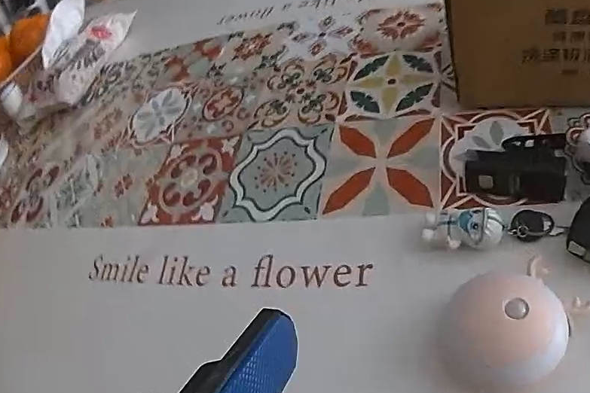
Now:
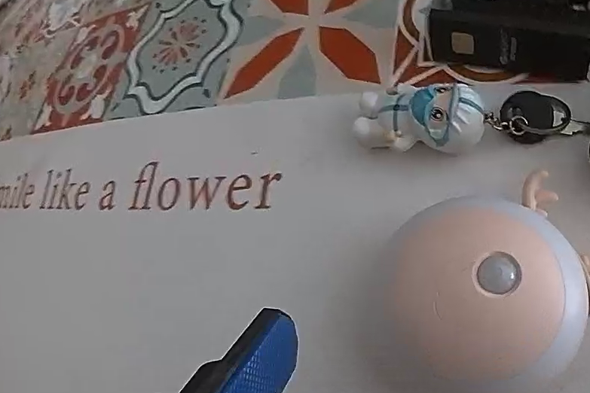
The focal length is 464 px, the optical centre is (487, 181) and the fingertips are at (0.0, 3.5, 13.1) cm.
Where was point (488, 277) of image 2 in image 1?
[510, 310]
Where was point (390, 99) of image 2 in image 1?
[444, 218]
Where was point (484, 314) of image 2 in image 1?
[508, 330]
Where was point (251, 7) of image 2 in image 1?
[331, 149]
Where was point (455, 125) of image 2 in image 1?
[486, 232]
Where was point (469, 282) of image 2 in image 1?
[499, 313]
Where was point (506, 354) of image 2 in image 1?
[523, 351]
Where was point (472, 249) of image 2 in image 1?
[500, 296]
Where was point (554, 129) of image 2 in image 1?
[544, 232]
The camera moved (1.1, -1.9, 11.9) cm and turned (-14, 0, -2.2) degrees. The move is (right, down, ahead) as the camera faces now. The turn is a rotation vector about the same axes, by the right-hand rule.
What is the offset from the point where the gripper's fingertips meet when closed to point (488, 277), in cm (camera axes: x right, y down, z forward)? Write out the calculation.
Same point in image 1: (510, 310)
Lens distortion: small
With the camera's turn undone = (510, 310) rotated by (14, 0, 2.2) degrees = (507, 194)
Parallax in y = 194 - 277 = -83 px
Pixels from centre = 194 - 181 = 13 px
Depth = (focal length * move down - pixels from centre * move ahead) / parallax = (464 * (-1.9) - 13 * 11.9) / (-83) = (-881.6 - 154.7) / (-83) = -1036.3 / (-83) = 12.5 cm
Right of the camera = (x - centre x) * depth / focal length = (488 - 487) * 12.5 / 464 = 0.0 cm
Down from the camera = (y - centre y) * depth / focal length = (277 - 181) * 12.5 / 464 = 2.6 cm
From the fingertips = (right, down, depth) - fingertips = (0.0, 2.6, 12.5) - (0.0, 3.5, 13.1) = (0.0, -0.9, -0.6) cm
Between the fingers? yes
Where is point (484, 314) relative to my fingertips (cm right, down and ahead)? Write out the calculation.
Same point in image 1: (508, 330)
Lens distortion: small
With the camera's turn undone = (508, 330) rotated by (14, 0, 2.2) degrees = (504, 213)
Parallax in y = 213 - 314 = -101 px
Pixels from centre = 213 - 181 = 32 px
Depth = (focal length * move down - pixels from centre * move ahead) / parallax = (464 * (-1.9) - 32 * 11.9) / (-101) = (-881.6 - 380.8) / (-101) = -1262.4 / (-101) = 12.5 cm
Right of the camera = (x - centre x) * depth / focal length = (484 - 487) * 12.5 / 464 = -0.1 cm
Down from the camera = (y - centre y) * depth / focal length = (314 - 181) * 12.5 / 464 = 3.6 cm
From the fingertips = (right, down, depth) - fingertips = (-0.1, 3.6, 12.5) - (0.0, 3.5, 13.1) = (-0.1, 0.1, -0.6) cm
Between the fingers? yes
